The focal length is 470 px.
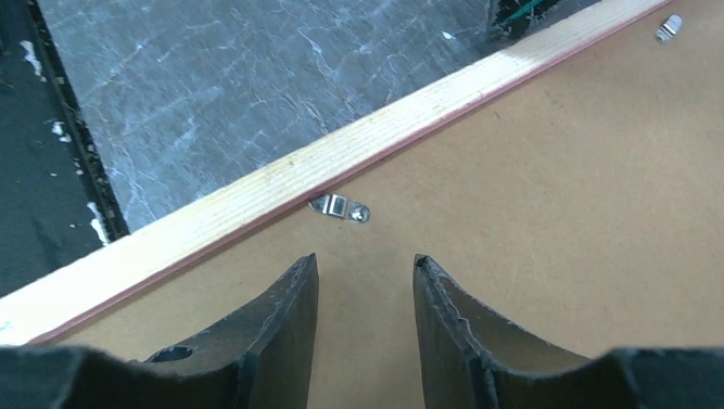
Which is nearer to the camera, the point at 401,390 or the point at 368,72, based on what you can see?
the point at 401,390

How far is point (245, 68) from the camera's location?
7.72 inches

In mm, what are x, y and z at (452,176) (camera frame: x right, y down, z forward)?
(37, -11, 190)

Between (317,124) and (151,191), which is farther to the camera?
(317,124)

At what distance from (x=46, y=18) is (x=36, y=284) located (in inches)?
4.31

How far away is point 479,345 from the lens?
77mm

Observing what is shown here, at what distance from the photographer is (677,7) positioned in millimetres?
253

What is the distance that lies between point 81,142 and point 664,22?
283mm

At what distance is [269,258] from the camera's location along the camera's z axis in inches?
6.46

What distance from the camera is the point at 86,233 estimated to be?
0.163 m

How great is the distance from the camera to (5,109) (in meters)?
0.169

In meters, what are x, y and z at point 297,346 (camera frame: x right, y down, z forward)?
(-0.014, 0.031, 0.103)

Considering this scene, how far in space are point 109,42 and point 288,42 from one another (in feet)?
0.230

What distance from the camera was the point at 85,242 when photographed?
0.531ft

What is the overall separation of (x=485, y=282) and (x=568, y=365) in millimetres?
116

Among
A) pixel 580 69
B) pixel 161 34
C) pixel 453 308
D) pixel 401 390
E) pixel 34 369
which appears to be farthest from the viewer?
pixel 580 69

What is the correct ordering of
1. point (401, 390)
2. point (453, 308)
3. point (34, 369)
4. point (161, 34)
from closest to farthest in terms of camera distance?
point (34, 369), point (453, 308), point (401, 390), point (161, 34)

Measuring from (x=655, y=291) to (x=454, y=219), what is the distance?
95 millimetres

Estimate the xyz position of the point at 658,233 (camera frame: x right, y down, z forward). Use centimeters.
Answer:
(13.2, 1.3, 20.6)

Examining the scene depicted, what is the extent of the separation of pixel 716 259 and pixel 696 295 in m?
0.023

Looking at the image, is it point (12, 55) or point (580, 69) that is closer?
point (12, 55)

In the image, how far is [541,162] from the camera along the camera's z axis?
20.2 centimetres

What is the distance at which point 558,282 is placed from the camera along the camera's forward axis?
0.613ft
